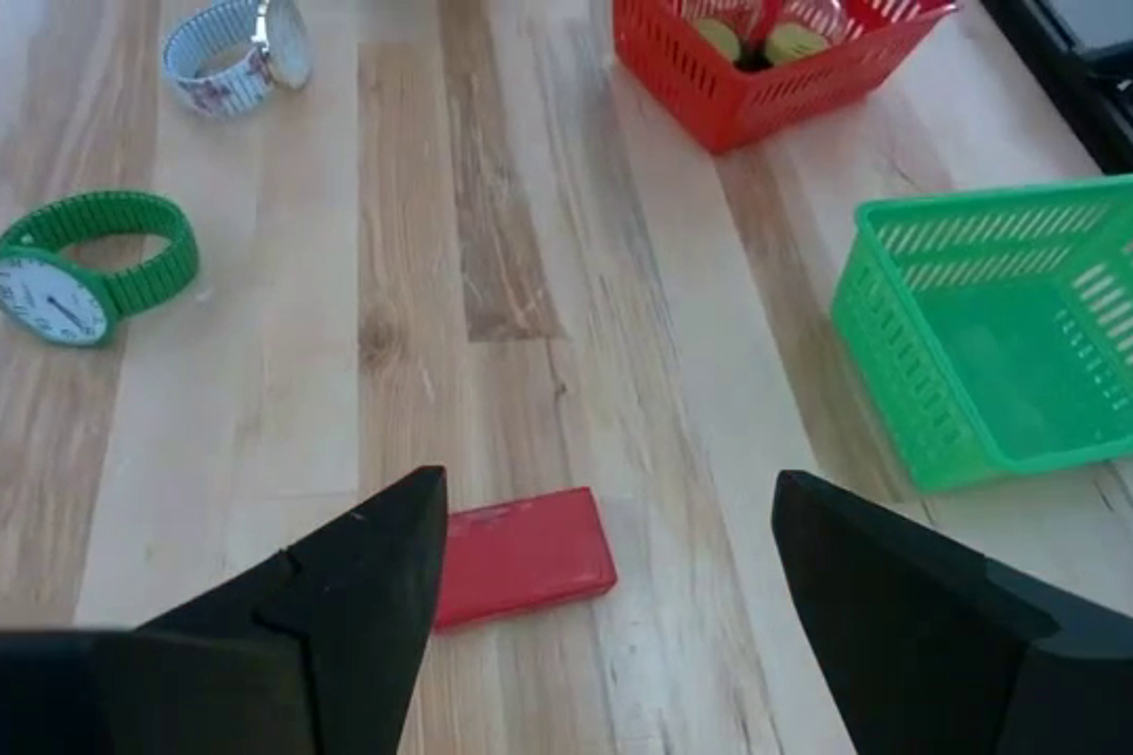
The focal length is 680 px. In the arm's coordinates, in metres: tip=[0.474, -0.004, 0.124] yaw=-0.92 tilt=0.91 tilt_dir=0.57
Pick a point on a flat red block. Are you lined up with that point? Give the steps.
Flat red block: at (515, 565)
Where the gripper would land if lowered vertically: (538, 649)
Offset right in the image ≈ -0.010 m
Offset up in the image ≈ 0.024 m
Image right, in the arm's axes = (cos(yaw), sin(yaw)) = (cos(-0.92), sin(-0.92)) = (0.606, -0.796)
Image up, in the arm's axes = (-sin(yaw), cos(yaw)) = (0.796, 0.606)
Move = offset right · image right + offset up · image up = -0.010 · (0.606, -0.796) + 0.024 · (0.796, 0.606) = (0.013, 0.023) m
New position = tip + move = (0.474, -0.004) + (0.013, 0.023) = (0.487, 0.019) m
Distance to move = √(0.013² + 0.023²) = 0.026 m
Lined up (within 0.02 m)? 0.026 ≥ 0.02, so no
